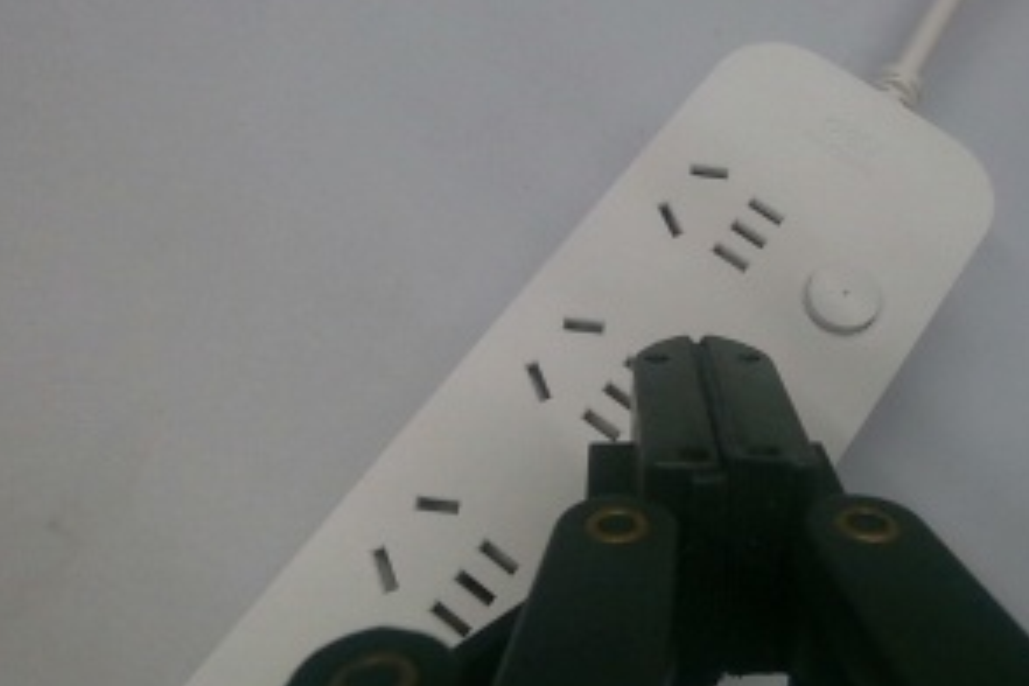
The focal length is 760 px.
> Is the width of the round button at pixel x=841, y=299 above 1 inch? (Y/N)
N
> Could you tell me how far apart the round button at pixel x=841, y=299 and the power strip at pixel x=610, y=407 really are in inches? Round it. Number only.
2
